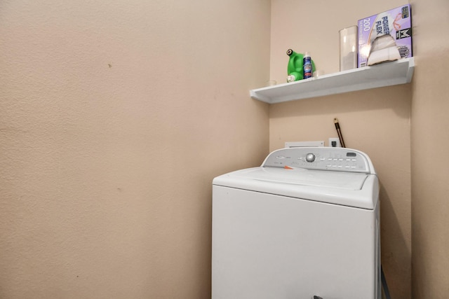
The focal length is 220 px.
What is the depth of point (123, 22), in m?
0.874
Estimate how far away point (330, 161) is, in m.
1.173
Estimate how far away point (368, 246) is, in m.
0.706
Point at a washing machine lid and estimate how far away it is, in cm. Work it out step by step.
Position in the image: (311, 177)
Edges: (214, 178), (377, 180)
Apparent size = sqrt((377 - 214)^2 + (180 - 178)^2) = 163 px
Physical size ≈ 72.6 cm
Depth = focal length * physical size / apparent size = 220 * 72.6 / 163 = 98.0 cm
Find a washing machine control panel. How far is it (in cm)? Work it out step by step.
Position in the image: (320, 160)
Edges: (266, 158), (370, 161)
Apparent size = sqrt((370 - 266)^2 + (161 - 158)^2) = 104 px
Physical size ≈ 57.4 cm
Depth = focal length * physical size / apparent size = 220 * 57.4 / 104 = 121.4 cm
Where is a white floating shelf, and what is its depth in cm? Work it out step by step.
Position in the image: (339, 82)
Edges: (251, 96), (414, 68)
Apparent size = sqrt((414 - 251)^2 + (96 - 68)^2) = 165 px
Physical size ≈ 100.6 cm
Depth = focal length * physical size / apparent size = 220 * 100.6 / 165 = 134.1 cm
